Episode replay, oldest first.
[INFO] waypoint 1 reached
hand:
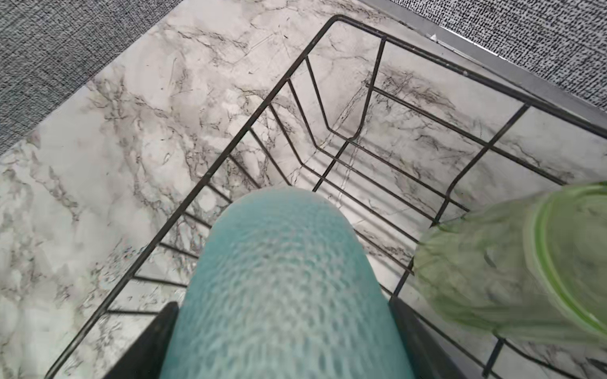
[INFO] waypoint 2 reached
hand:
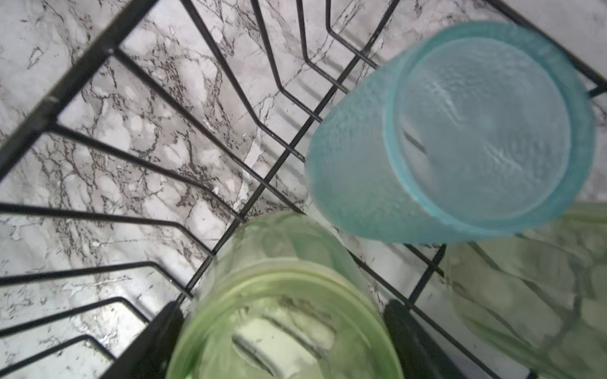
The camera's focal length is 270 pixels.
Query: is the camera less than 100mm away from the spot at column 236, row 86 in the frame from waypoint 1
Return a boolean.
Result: false
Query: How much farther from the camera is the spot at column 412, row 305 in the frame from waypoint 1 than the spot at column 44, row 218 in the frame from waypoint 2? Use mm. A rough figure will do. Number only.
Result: 101
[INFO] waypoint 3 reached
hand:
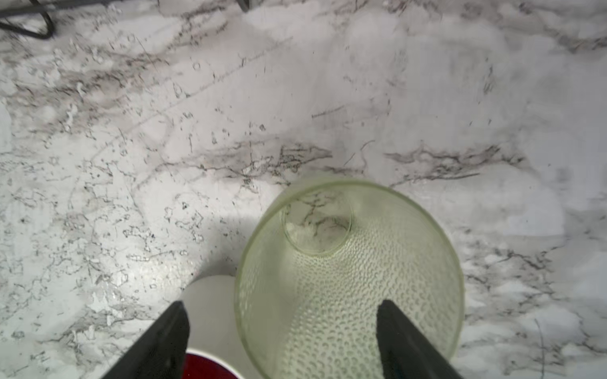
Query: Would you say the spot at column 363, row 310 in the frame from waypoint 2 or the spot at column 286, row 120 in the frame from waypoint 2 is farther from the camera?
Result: spot at column 286, row 120 in the frame from waypoint 2
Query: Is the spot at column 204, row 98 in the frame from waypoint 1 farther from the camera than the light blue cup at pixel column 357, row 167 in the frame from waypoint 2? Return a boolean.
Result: true
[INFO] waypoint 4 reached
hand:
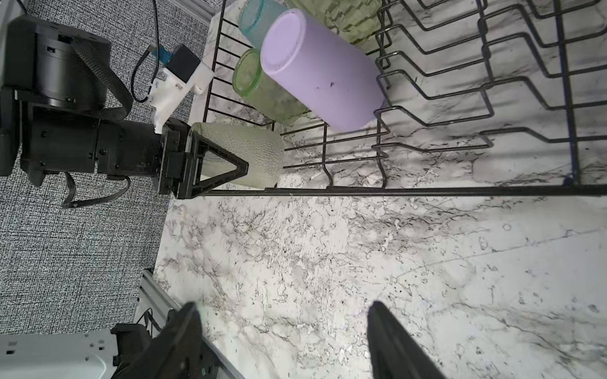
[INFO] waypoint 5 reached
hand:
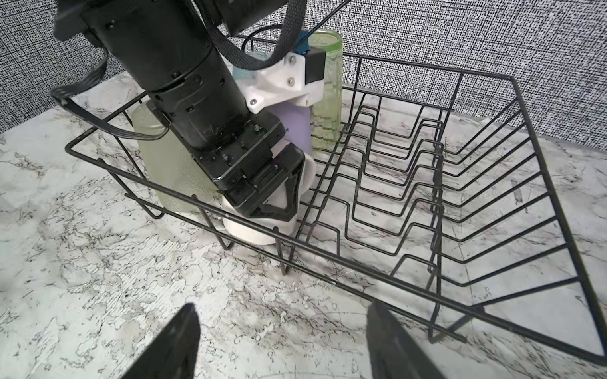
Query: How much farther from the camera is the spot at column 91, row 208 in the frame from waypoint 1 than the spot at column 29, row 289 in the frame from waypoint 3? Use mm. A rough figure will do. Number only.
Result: 119
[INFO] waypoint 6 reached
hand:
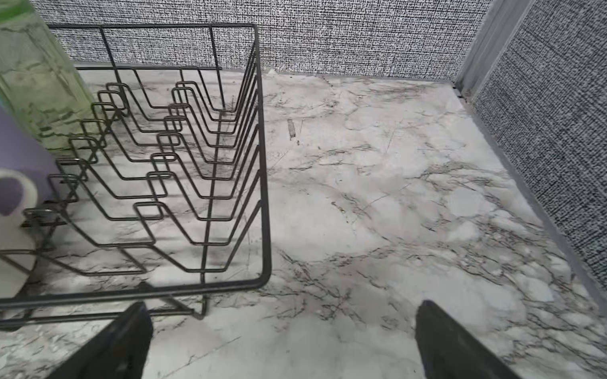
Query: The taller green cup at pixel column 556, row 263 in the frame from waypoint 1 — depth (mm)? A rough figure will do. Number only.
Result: 120
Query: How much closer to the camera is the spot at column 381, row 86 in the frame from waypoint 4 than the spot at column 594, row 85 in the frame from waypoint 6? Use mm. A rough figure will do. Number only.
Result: 46
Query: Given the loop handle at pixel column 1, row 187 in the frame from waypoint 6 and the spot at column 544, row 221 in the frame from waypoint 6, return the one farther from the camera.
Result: spot at column 544, row 221 in the frame from waypoint 6
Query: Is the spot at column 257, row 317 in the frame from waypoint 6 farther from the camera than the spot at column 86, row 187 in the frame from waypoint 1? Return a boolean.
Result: false
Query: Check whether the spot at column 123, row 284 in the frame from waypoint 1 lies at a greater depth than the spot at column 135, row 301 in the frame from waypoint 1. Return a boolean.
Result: false
